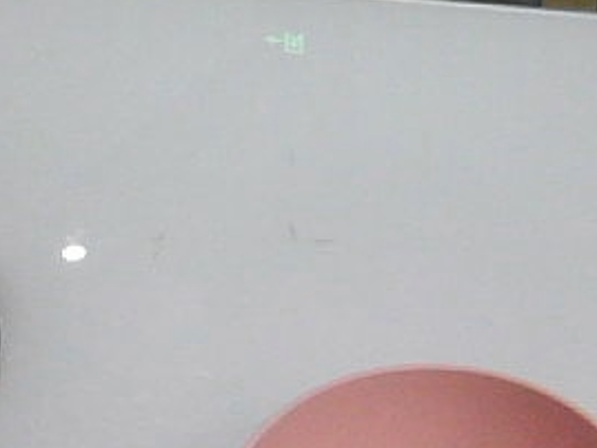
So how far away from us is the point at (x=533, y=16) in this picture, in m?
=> 0.872 metres
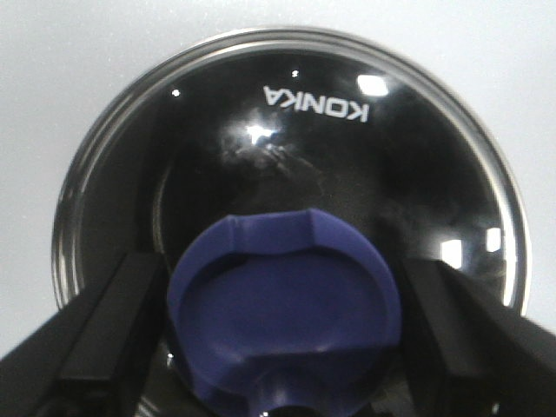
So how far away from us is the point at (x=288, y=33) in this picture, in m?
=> 0.148 metres
